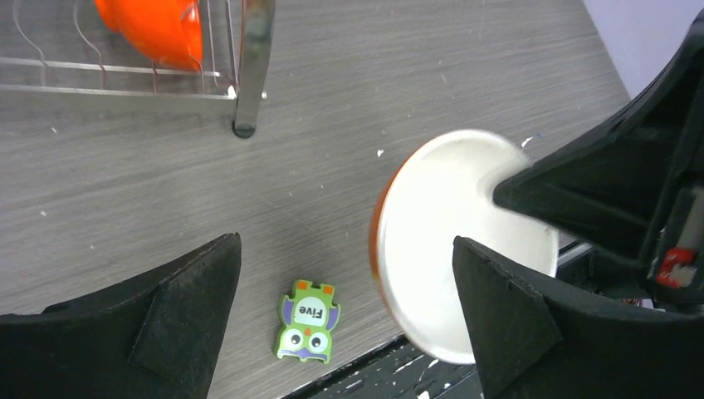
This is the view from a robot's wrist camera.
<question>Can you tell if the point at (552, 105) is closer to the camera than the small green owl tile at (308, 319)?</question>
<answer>no</answer>
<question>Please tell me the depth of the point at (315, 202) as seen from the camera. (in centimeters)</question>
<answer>37.1 cm</answer>
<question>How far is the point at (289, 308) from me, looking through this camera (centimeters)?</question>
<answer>31.8 cm</answer>
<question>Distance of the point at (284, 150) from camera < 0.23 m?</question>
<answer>no</answer>
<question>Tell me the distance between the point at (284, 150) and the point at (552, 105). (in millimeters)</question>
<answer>422 mm</answer>
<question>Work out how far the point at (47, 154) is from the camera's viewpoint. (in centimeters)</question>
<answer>29.8 cm</answer>
